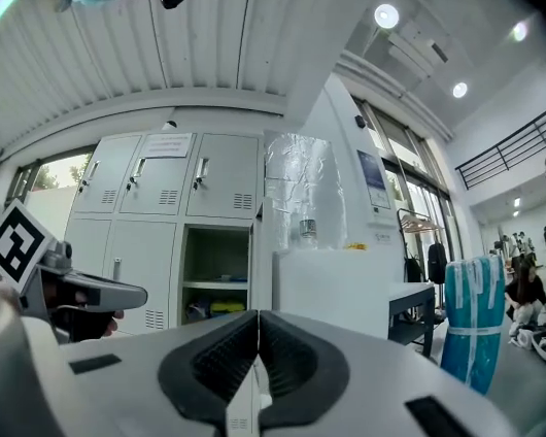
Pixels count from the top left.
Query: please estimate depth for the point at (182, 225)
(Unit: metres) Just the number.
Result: 0.500
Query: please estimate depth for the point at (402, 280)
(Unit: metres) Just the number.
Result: 1.222
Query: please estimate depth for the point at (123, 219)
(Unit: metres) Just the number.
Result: 0.443
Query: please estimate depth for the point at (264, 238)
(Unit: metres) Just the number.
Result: 0.314
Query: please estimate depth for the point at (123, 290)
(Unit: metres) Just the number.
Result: 0.119
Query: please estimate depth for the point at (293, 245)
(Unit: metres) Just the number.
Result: 0.633
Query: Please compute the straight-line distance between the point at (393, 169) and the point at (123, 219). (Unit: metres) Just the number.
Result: 3.307
